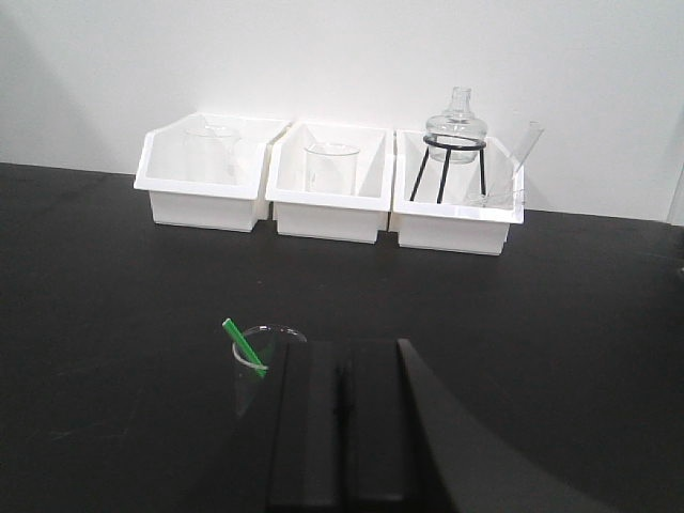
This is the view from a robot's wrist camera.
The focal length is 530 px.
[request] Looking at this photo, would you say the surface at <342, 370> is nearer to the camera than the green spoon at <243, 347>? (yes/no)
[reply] yes
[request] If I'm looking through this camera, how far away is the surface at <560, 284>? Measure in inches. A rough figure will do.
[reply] approximately 24 inches
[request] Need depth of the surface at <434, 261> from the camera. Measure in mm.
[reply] approximately 632 millimeters
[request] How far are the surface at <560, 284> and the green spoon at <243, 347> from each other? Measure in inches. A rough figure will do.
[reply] approximately 16 inches
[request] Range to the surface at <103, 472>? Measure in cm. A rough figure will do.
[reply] approximately 31 centimeters
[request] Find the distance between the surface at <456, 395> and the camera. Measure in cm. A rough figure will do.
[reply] approximately 40 centimeters
